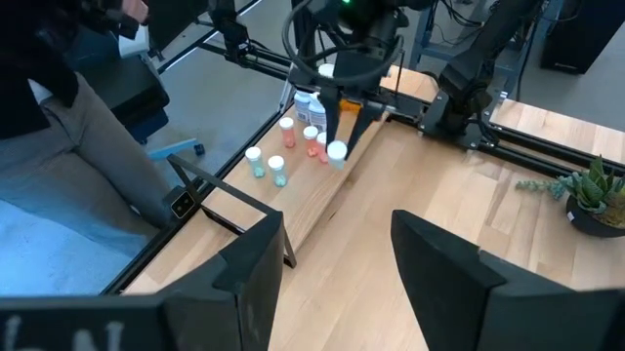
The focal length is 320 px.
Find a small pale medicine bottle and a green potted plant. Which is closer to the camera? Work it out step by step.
Small pale medicine bottle: pixel (252, 152), depth: about 55.3 cm
Green potted plant: pixel (596, 203), depth: about 47.4 cm
Comparison: 47.4 < 55.3
Answer: green potted plant
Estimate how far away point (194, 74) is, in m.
2.327
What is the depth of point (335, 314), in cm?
48.4
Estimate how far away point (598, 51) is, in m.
1.908
